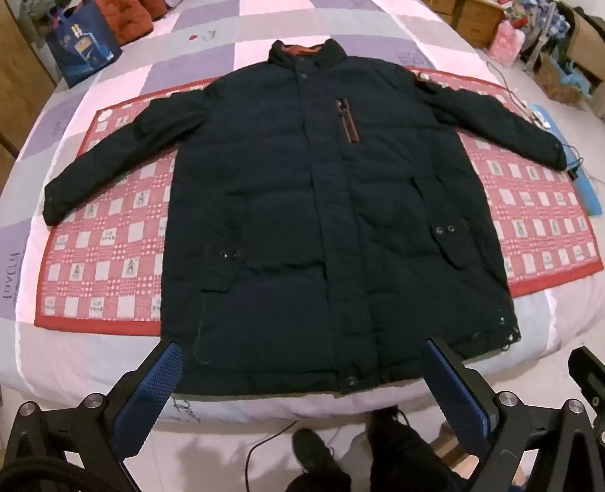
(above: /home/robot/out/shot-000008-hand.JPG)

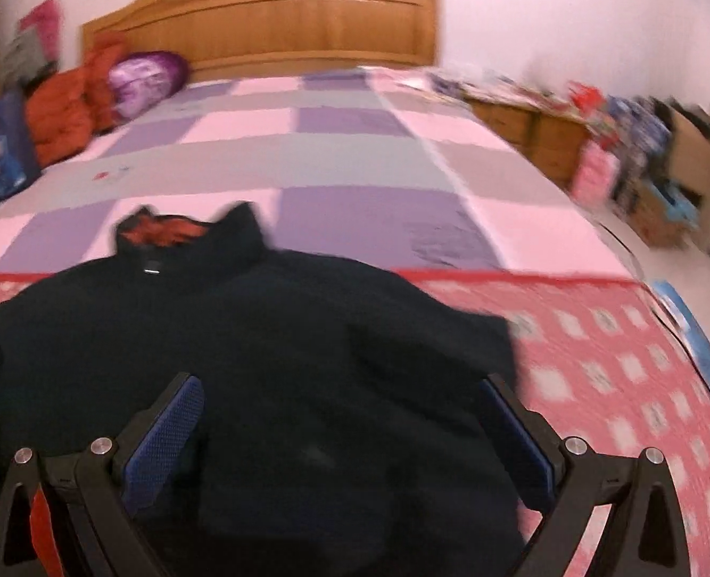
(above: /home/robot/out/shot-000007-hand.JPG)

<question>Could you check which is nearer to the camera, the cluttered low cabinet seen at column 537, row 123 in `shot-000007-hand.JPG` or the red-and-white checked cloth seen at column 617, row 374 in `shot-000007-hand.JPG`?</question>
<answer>the red-and-white checked cloth</answer>
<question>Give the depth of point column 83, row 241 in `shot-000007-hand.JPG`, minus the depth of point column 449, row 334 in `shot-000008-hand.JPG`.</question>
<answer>125 mm</answer>
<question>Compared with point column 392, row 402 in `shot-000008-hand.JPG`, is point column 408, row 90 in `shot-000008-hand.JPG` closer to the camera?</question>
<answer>no</answer>
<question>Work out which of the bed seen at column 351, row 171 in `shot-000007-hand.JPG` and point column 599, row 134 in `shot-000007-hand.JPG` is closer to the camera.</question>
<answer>the bed seen at column 351, row 171 in `shot-000007-hand.JPG`</answer>
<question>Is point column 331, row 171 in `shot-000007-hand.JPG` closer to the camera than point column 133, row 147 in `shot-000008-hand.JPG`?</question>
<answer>no</answer>
